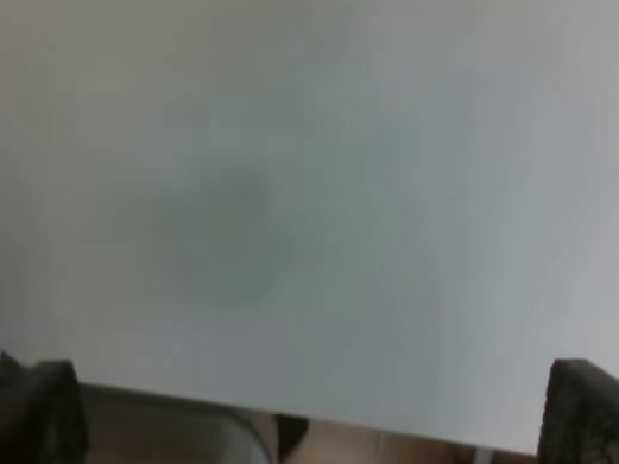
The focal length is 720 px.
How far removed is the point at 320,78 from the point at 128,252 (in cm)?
11.2

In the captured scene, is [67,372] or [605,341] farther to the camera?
[605,341]

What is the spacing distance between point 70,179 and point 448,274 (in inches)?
6.60

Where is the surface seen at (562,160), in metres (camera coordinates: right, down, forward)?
(0.104, -0.029, 0.302)

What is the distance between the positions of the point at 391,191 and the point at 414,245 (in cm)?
2.5

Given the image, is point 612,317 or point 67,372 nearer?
point 67,372

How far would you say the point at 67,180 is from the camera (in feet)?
1.024

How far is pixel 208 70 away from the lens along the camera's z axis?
1.005ft

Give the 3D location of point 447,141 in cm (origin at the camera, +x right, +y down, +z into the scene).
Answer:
(5.7, -3.8, 30.4)

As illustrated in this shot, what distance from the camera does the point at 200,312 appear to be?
12.38 inches

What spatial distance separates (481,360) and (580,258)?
2.32 inches

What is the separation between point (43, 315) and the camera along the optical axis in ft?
1.041

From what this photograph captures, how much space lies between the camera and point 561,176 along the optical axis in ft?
0.998

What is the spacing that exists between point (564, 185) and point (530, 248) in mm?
30

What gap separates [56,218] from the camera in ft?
1.035

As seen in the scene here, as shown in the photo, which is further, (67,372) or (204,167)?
(204,167)

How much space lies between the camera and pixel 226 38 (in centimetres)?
30.5

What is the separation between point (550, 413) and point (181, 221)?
0.220m

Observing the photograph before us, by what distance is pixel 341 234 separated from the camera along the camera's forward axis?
0.311 m

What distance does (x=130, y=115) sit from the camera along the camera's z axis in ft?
1.016

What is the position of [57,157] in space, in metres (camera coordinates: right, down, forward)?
(-0.109, -0.032, 0.312)
